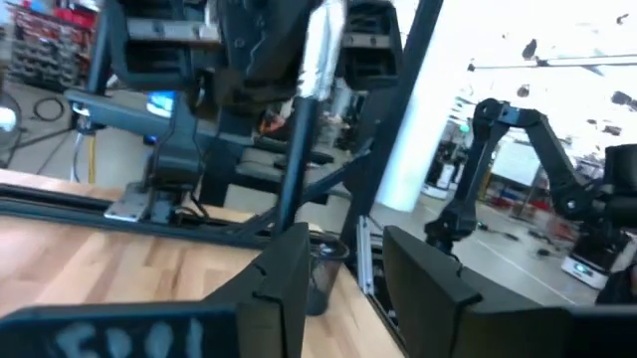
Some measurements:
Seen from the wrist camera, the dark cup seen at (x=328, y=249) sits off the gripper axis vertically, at 190 mm down.
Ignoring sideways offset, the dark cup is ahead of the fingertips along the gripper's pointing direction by 301 mm.
